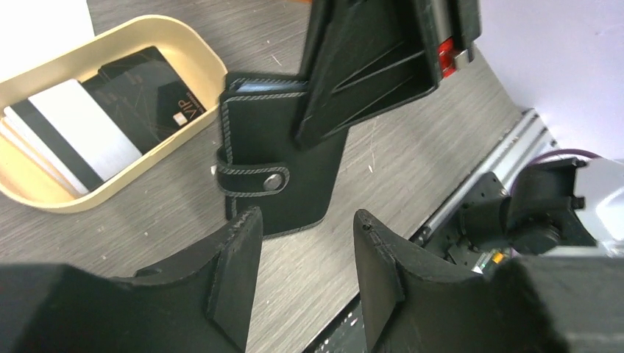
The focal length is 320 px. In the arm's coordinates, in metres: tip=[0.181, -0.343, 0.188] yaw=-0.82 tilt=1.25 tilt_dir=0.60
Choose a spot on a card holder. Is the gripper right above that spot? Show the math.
Card holder: pixel (276, 176)
Going straight down, the gripper lands at: (230, 254)
Gap right in the image ≈ -0.005 m (measured in the arm's xy plane; from this camera angle, the point appears right of the landing spot)
Gap up in the image ≈ 0.030 m
Image right, in the arm's axes = (cos(yaw), sin(yaw)) = (cos(-0.82), sin(-0.82)) = (0.682, -0.731)
Image up, in the arm's axes = (-sin(yaw), cos(yaw)) = (0.731, 0.682)
Move = gap right * image right + gap up * image up = -0.005 * (0.682, -0.731) + 0.030 * (0.731, 0.682) = (0.019, 0.024) m
Goal = tip + move = (0.181, -0.343) + (0.019, 0.024) = (0.200, -0.319) m
Length of the move = sqrt(0.019^2 + 0.024^2) = 0.031 m
Lined up (within 0.02 m)? 0.031 >= 0.02, so no
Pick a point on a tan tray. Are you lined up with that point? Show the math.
Tan tray: pixel (26, 184)
Going straight down, the gripper lands at: (230, 254)
Gap right in the image ≈ -0.159 m
Gap up in the image ≈ 0.042 m
Image right, in the arm's axes = (cos(yaw), sin(yaw)) = (cos(-0.82), sin(-0.82)) = (0.682, -0.731)
Image up, in the arm's axes = (-sin(yaw), cos(yaw)) = (0.731, 0.682)
Move = gap right * image right + gap up * image up = -0.159 * (0.682, -0.731) + 0.042 * (0.731, 0.682) = (-0.078, 0.145) m
Goal = tip + move = (0.181, -0.343) + (-0.078, 0.145) = (0.103, -0.198) m
Length of the move = sqrt((-0.078)^2 + 0.145^2) = 0.165 m
Lined up (within 0.02 m)? 0.165 >= 0.02, so no
